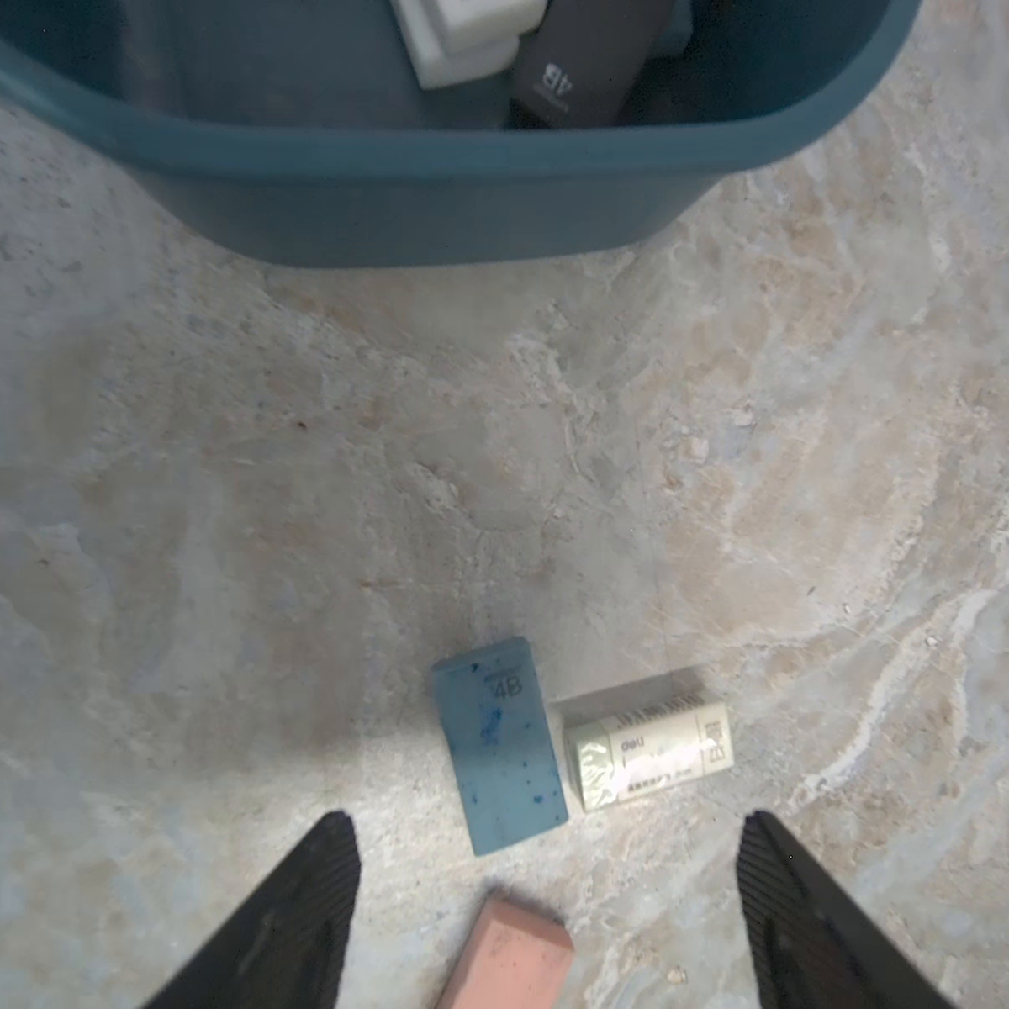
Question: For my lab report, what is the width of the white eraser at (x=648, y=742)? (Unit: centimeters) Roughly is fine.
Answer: 2 centimeters

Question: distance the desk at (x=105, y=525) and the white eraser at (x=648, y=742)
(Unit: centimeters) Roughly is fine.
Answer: 14 centimeters

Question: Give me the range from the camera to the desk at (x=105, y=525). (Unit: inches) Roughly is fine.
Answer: 5 inches

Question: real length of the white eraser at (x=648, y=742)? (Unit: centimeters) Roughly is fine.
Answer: 4 centimeters

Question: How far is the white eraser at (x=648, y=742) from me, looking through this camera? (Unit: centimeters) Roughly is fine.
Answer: 14 centimeters

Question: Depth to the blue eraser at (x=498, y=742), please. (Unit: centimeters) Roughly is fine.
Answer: 14 centimeters

